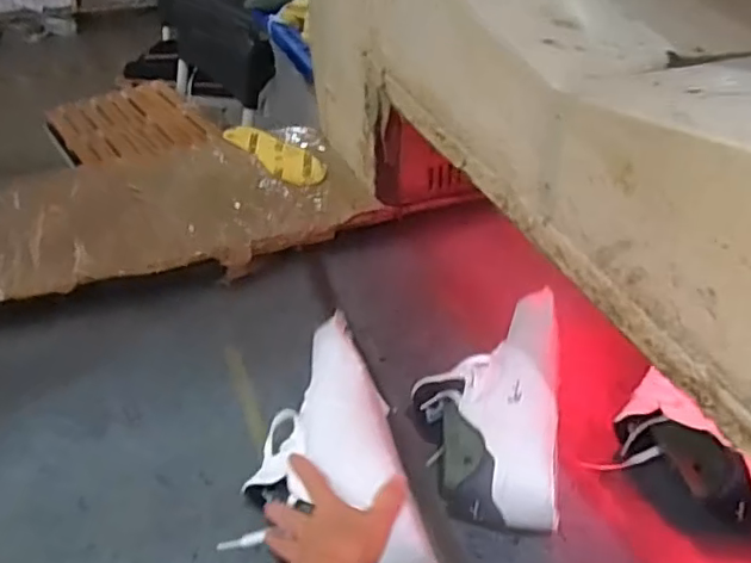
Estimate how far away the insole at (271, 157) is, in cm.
111.2
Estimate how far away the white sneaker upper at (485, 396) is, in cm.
68.0
